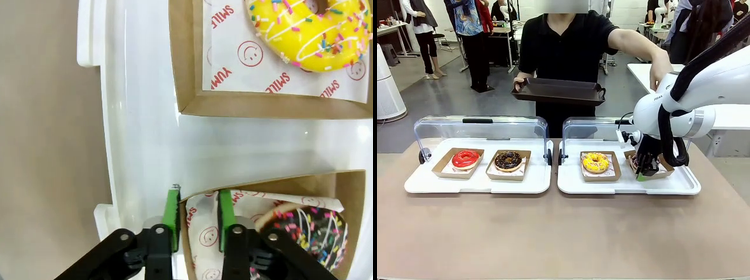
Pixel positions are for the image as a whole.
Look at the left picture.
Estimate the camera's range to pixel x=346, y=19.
10.5 centimetres.
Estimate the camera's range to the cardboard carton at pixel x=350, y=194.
15.8 centimetres.
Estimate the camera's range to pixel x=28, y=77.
16.3 centimetres.
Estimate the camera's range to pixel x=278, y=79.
14.7 centimetres.
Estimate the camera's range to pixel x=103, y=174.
18.1 centimetres.
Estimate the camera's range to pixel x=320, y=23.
10.9 centimetres.
